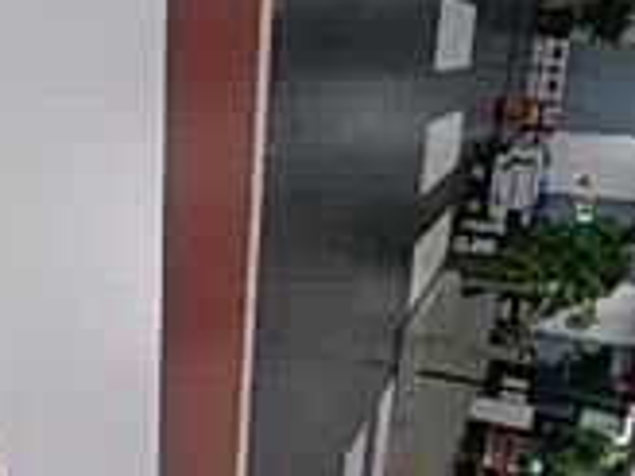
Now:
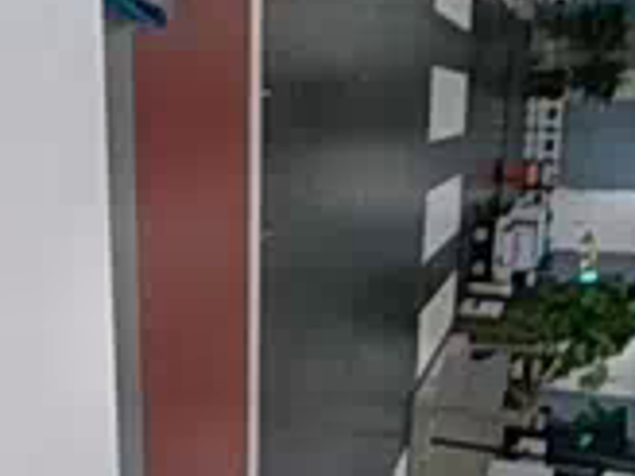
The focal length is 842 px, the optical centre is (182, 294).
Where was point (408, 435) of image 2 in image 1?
[396, 365]
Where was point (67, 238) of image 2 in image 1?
[127, 31]
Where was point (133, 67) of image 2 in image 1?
out of view
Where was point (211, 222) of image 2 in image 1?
[216, 133]
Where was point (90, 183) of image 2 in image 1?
out of view
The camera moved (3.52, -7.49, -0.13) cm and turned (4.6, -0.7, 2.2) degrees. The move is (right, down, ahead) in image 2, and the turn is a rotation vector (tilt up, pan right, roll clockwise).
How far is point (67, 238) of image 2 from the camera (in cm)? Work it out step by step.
Match in image 1: (127, 31)
Lens distortion: small
Without the rotation = (127, 31) rotated by (-4.6, 0.7, -2.2) degrees = (130, 106)
Shift in y = 106 - 238 = -132 px
Pixels from centre = 106 - 294 = -188 px
Depth = (focal length × move down - pixels from centre × move ahead) / shift = (842 × (-7.49) - (-188) × (-0.13)) / (-132) = (-6306.58 - 24.44) / (-132) = -6331.02 / (-132) = 48.0 cm
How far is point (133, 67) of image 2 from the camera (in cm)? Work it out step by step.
Match in image 1: out of view, so can't triangulate
Depth ≈ 229.0 cm
